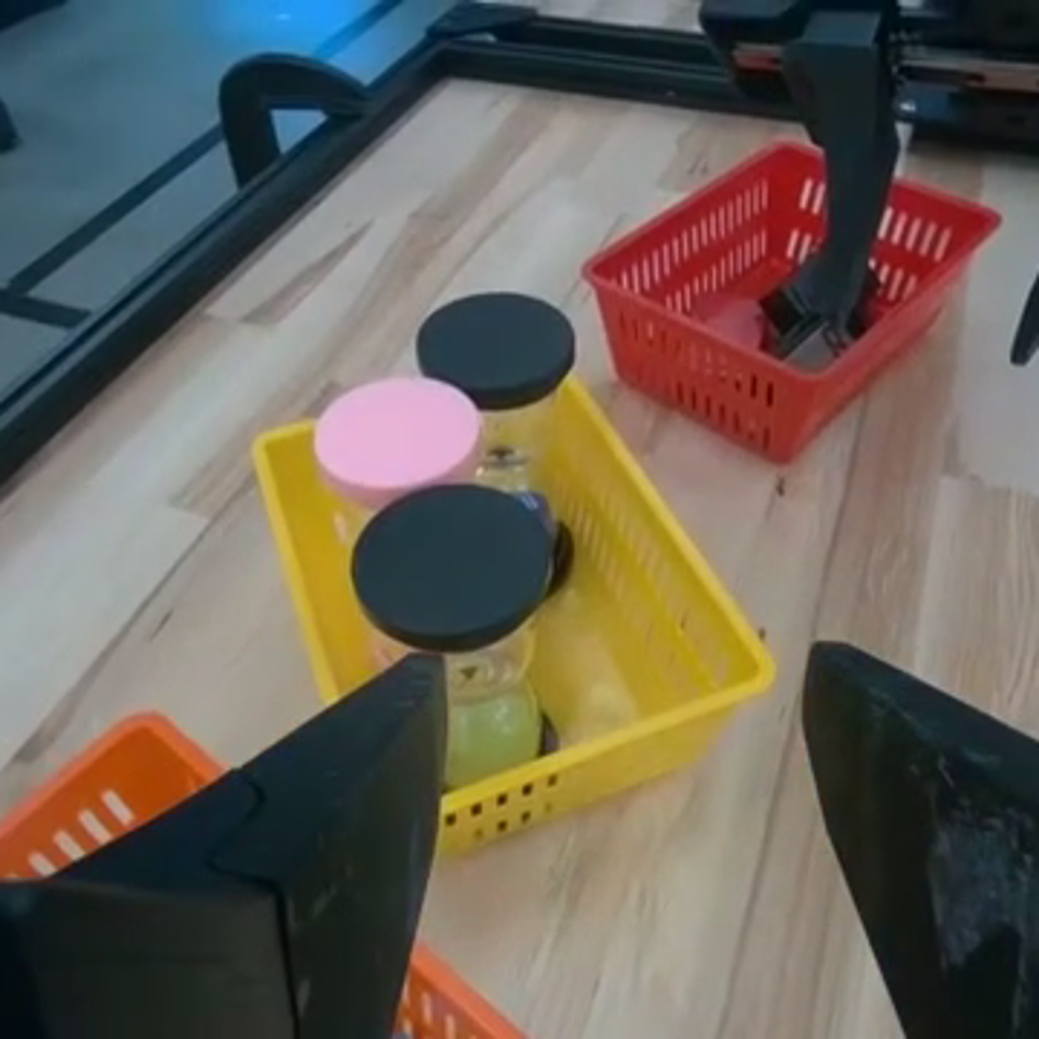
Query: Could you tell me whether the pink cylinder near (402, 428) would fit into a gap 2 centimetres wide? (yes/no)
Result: No.
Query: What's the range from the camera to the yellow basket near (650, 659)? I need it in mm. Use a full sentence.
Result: The yellow basket near (650, 659) sits 306 millimetres from the camera.
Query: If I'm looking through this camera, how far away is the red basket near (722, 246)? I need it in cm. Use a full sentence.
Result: In this image, the depth of the red basket near (722, 246) is roughly 44.2 centimetres.
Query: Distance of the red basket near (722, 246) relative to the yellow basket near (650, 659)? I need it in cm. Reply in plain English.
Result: Straight-line distance, the yellow basket near (650, 659) to the red basket near (722, 246): 22.8 centimetres.
